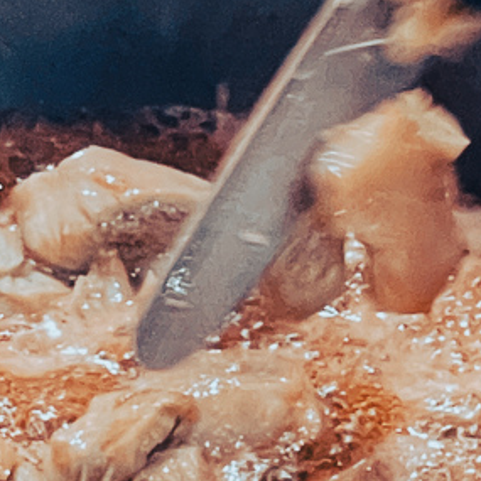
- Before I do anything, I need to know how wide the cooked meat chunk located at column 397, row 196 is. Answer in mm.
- about 26 millimetres
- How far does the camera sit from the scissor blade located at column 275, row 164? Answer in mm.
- about 426 millimetres
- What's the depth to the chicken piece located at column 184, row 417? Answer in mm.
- about 435 millimetres
